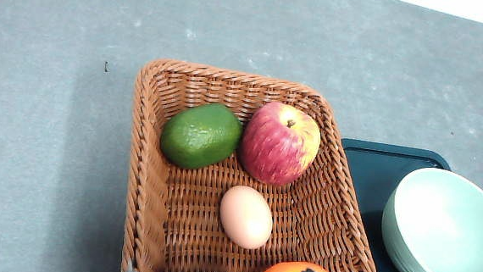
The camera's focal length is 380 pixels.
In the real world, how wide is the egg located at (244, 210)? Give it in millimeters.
I'd say 44 mm.

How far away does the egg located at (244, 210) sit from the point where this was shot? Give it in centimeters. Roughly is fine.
Maybe 32 cm.

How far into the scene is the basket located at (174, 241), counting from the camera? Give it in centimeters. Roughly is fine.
Around 33 cm.

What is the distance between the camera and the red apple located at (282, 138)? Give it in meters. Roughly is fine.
About 0.33 m.

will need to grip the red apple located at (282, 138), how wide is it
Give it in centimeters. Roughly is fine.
Best guess: 7 cm.

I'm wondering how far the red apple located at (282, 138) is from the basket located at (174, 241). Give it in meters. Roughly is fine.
The distance is about 0.13 m.

